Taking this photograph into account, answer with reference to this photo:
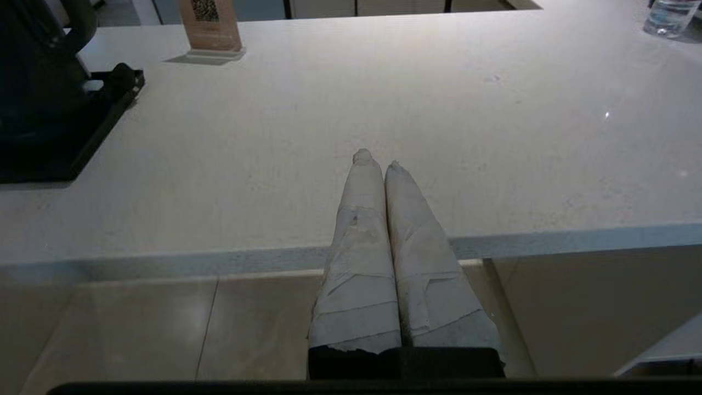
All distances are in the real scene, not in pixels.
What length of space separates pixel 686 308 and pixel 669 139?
275mm

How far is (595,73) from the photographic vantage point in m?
0.512

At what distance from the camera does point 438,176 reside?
366mm

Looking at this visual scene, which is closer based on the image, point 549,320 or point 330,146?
point 330,146

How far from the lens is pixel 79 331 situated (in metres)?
1.152

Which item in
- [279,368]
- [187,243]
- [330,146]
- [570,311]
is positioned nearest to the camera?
[187,243]

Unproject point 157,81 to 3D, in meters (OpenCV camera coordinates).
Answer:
(-0.285, -0.173, 0.509)

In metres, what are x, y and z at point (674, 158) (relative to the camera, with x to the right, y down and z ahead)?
(0.351, -0.045, 0.378)

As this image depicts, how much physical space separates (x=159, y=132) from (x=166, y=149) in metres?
0.039

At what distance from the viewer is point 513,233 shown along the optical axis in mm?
312

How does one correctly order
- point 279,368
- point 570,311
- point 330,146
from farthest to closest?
1. point 279,368
2. point 570,311
3. point 330,146

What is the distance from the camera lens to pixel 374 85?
1.646 ft

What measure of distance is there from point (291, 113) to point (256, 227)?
0.189 m

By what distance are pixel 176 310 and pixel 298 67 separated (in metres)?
1.034

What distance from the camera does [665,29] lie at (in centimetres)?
58.0

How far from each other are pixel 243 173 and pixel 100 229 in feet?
0.456

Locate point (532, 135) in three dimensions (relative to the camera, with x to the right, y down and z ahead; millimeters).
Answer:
(211, -75, 410)

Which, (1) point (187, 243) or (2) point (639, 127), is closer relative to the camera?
(1) point (187, 243)

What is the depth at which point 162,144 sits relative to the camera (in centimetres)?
40.5

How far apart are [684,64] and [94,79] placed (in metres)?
0.853

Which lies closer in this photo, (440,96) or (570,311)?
(440,96)

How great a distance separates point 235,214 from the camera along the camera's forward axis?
33.2 cm

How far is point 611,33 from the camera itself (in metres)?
0.607
